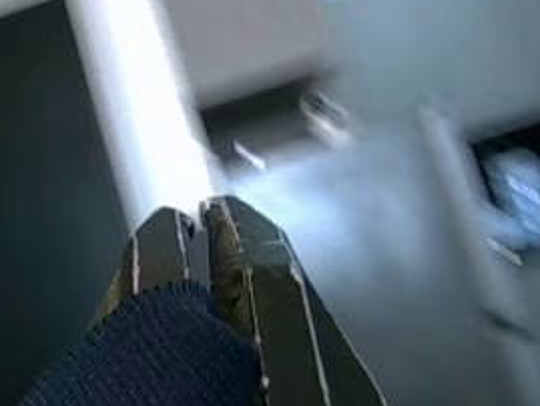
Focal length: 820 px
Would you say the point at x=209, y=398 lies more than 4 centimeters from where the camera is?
yep
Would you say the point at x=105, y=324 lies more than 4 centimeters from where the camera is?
yep
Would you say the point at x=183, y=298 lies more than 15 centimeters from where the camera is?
nope
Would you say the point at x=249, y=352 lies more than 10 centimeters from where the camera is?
nope
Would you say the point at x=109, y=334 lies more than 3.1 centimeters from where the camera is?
yep
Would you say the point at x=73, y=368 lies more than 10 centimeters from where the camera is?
nope
